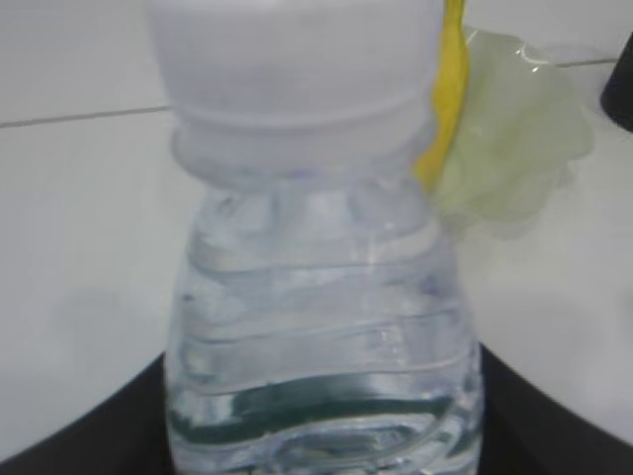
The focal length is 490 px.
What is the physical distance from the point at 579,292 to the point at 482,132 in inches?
5.41

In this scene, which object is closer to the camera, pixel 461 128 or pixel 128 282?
pixel 128 282

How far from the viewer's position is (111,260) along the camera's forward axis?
30.5 cm

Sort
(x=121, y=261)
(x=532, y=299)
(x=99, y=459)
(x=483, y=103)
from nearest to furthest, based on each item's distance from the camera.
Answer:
(x=99, y=459) < (x=532, y=299) < (x=121, y=261) < (x=483, y=103)

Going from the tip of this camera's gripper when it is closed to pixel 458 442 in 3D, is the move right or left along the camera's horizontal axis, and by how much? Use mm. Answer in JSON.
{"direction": "right", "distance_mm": 25}

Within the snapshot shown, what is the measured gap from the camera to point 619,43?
0.46m

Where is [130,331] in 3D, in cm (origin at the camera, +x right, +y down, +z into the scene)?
(-10.4, 6.1, 27.3)

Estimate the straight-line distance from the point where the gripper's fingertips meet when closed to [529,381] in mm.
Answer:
174

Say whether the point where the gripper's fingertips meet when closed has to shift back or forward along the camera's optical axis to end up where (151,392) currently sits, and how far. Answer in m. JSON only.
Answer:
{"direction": "back", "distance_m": 0.037}

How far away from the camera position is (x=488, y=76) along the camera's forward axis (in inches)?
14.39

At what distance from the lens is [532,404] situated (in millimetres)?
79

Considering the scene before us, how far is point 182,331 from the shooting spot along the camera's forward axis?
26.5 centimetres

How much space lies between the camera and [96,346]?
0.875ft

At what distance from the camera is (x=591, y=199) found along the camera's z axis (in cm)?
33.1

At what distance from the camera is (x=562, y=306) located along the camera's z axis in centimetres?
27.8

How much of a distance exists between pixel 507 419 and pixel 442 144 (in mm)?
270

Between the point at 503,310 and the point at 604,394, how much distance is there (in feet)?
0.20

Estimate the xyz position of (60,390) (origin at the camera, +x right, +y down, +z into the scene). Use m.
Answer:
(-0.131, 0.087, 0.252)

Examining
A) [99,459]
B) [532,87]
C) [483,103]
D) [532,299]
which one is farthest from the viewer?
[483,103]

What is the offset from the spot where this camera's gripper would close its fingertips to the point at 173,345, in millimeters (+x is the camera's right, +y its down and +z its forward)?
(-78, 34, 138)

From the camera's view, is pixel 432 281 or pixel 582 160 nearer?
pixel 432 281

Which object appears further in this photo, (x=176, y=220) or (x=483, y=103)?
(x=483, y=103)

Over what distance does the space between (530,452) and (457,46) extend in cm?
32.8

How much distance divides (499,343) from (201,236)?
0.623 ft

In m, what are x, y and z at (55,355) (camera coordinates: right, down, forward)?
(-0.140, 0.072, 0.264)

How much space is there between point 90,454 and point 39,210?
1.030 feet

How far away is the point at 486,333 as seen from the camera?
26.7 centimetres
